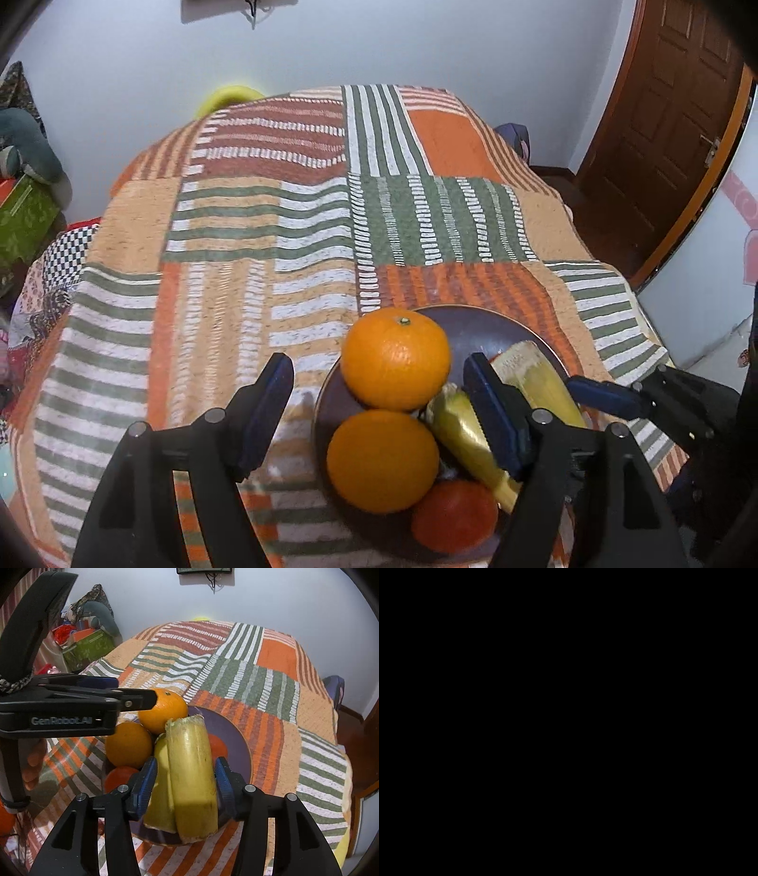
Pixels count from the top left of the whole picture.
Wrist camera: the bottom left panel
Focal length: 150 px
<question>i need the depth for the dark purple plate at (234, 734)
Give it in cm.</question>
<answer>17.7 centimetres</answer>
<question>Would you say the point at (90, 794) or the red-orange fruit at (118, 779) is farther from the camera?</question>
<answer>the point at (90, 794)</answer>
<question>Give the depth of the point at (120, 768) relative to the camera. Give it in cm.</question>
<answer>14.4 centimetres</answer>
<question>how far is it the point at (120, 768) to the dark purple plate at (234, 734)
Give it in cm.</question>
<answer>14.1 centimetres</answer>
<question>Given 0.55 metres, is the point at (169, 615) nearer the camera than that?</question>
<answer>no</answer>
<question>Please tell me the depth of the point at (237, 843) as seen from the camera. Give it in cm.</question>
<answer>11.1 centimetres</answer>
